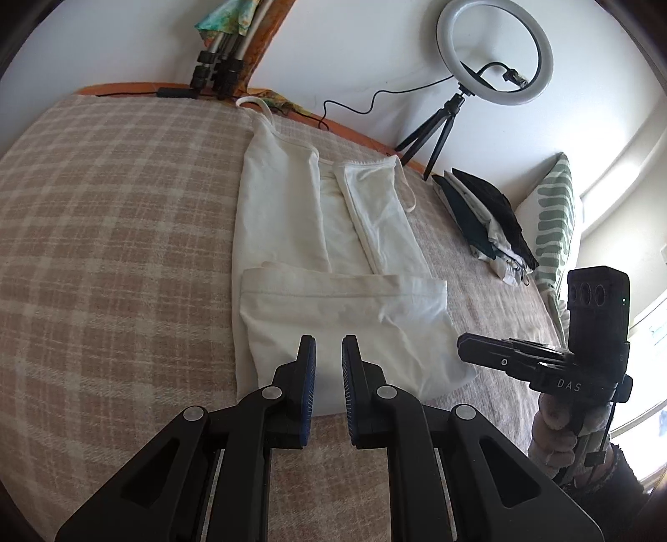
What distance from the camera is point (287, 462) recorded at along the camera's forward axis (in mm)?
118

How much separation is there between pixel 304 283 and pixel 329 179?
6.55 inches

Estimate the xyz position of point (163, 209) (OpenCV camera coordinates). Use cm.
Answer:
(-12.9, -5.2, 16.5)

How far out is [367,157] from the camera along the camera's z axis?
39.7 centimetres

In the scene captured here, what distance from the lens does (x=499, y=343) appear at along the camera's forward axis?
0.182m

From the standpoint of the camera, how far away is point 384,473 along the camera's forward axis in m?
0.136

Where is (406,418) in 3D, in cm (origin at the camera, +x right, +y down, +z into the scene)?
(2.3, 4.2, 6.5)

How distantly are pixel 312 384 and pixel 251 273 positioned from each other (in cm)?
9.3

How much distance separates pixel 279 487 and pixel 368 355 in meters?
0.106

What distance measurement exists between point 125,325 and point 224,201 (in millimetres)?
129

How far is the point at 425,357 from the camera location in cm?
18.7

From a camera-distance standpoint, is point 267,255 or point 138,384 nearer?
point 138,384

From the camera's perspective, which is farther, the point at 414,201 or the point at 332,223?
the point at 414,201

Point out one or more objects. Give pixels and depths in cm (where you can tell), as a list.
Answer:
- tripod [492,54]
- green-patterned pillow [555,225]
- checked bed cover [117,234]: 13.5 cm

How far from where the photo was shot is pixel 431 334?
7.92 inches

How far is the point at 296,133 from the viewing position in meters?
0.329

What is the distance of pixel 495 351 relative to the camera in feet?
0.525

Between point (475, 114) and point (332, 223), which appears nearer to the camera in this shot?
point (332, 223)
